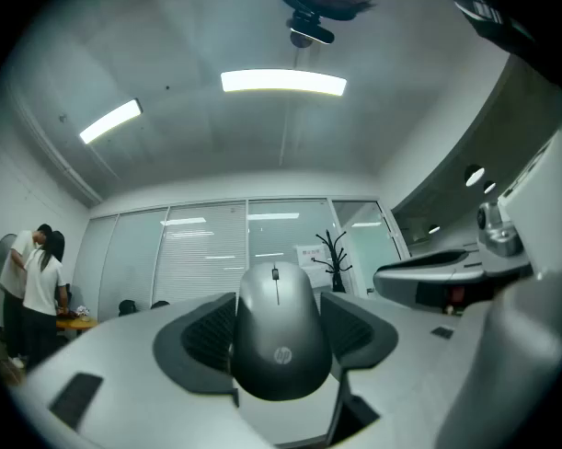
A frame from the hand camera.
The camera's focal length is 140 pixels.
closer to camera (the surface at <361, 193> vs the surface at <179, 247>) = surface at <179, 247>
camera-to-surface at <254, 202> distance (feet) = 5.6
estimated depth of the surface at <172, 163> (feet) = 6.3
